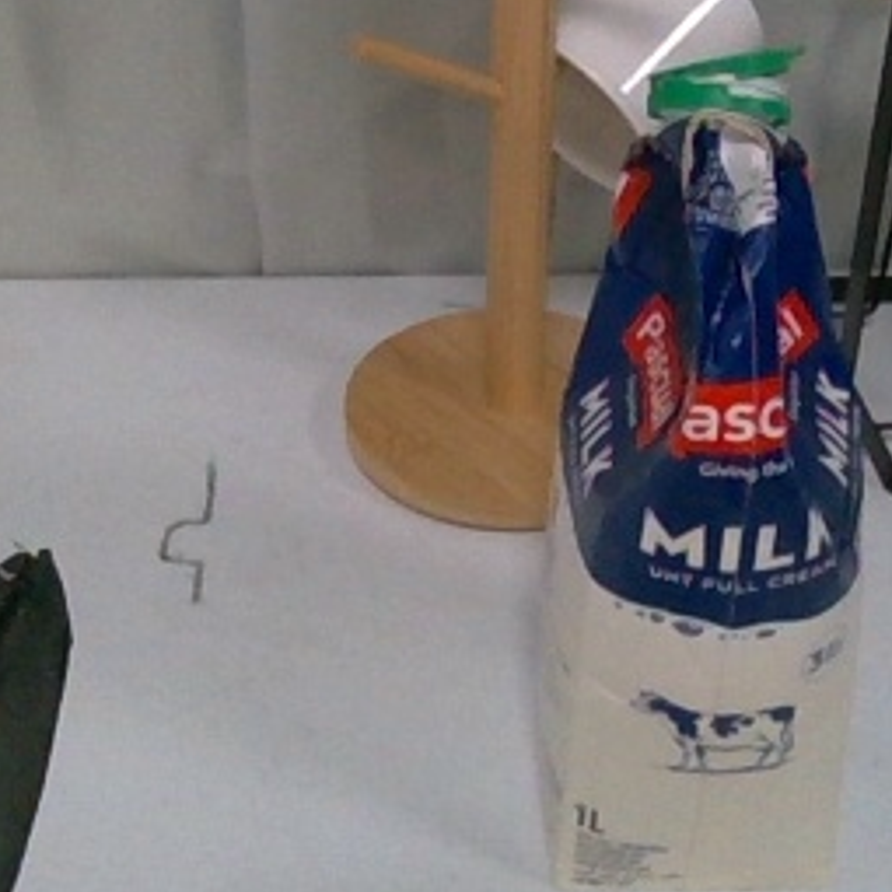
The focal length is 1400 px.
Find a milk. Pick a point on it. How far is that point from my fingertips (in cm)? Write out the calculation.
Where the fingertips would meet: pixel (608, 567), depth ≈ 10.2 cm
Milk: pixel (715, 533), depth ≈ 28.0 cm
Forward = object depth − fingertip depth = 28.0 − 10.2 = 17.8 cm
Right of the fingertips ≈ 3.7 cm
Down from the fingertips ≈ 3.1 cm
Distance = √(forward² + right² + down²) = √(17.8² + 3.7² + 3.1²) = 18.4 cm
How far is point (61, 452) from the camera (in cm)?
52.0
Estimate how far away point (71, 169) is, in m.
0.576
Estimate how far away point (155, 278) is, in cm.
62.5
